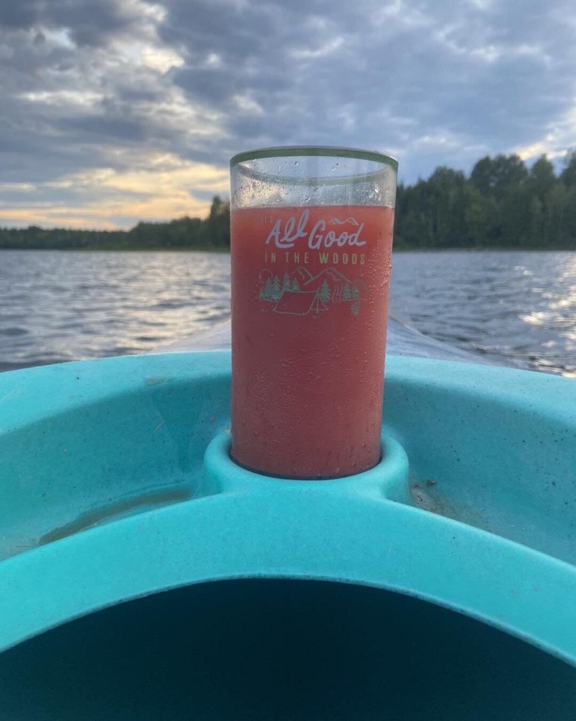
Query: how wide would u say the tall glass tumbler is
(Unit: centimeters) Digits only.
Result: 6.4
Query: Give the depth of the tall glass tumbler relative to the camera. (Unit: centimeters) Digits only.
Result: 36.6
Query: What's your best estimate of how long the tall glass tumbler is, in centimeters? Digits only.
Result: 13.8
